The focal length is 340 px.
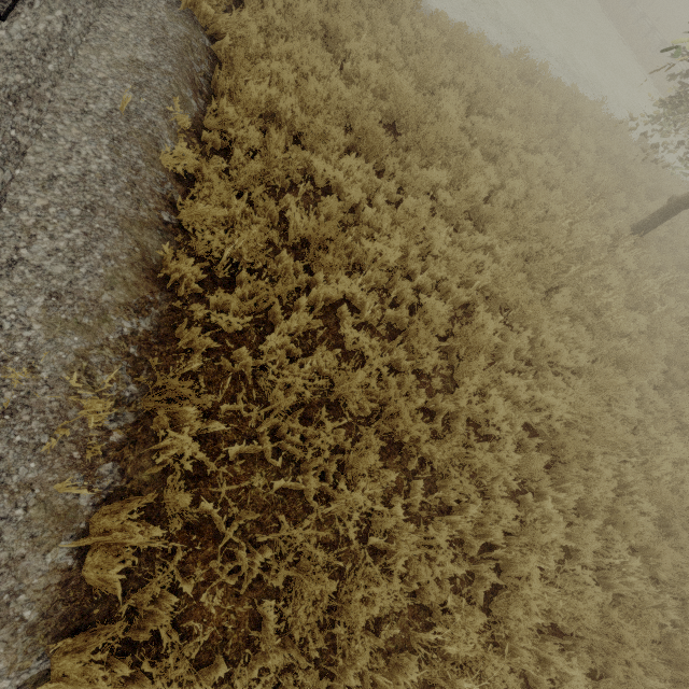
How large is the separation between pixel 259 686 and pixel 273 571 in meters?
0.74

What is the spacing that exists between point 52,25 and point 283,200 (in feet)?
9.96

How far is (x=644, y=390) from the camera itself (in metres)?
7.17

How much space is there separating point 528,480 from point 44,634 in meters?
5.10

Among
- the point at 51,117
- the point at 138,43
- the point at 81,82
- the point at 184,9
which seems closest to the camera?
the point at 51,117

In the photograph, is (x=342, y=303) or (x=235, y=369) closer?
(x=235, y=369)

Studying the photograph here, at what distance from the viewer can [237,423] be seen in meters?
3.66

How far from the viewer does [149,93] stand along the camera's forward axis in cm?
422

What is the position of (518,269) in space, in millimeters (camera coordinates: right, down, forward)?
(3292, -1417, 6523)

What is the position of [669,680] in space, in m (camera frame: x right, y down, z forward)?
(4.07, 4.22, 4.32)

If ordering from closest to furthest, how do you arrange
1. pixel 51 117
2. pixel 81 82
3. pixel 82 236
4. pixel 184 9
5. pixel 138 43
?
pixel 82 236
pixel 51 117
pixel 81 82
pixel 138 43
pixel 184 9

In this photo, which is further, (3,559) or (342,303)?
(342,303)

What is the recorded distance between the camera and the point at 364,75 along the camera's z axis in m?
6.81

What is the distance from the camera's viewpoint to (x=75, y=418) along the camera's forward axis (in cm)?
262

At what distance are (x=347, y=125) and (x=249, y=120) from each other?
2.33 m

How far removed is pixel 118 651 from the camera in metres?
2.56

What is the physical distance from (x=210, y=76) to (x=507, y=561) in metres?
7.91

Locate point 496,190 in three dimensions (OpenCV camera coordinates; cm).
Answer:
(359, -364, 812)

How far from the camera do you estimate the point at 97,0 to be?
4.39m

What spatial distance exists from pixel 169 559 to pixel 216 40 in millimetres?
7340

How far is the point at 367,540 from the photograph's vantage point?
12.3ft

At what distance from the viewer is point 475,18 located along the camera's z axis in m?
12.8

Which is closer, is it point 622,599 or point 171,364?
point 171,364
